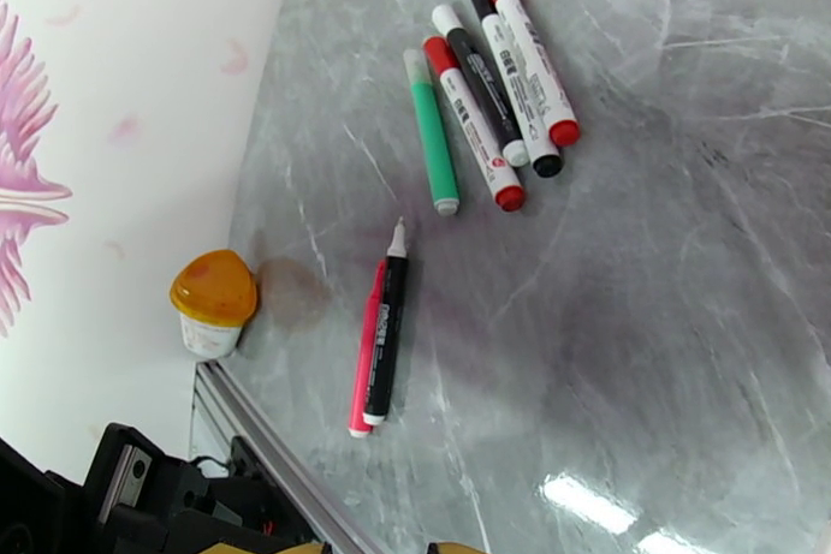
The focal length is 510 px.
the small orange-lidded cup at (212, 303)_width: 0.09 m
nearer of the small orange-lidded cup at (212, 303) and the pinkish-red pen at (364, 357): The pinkish-red pen
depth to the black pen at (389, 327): 0.33 m
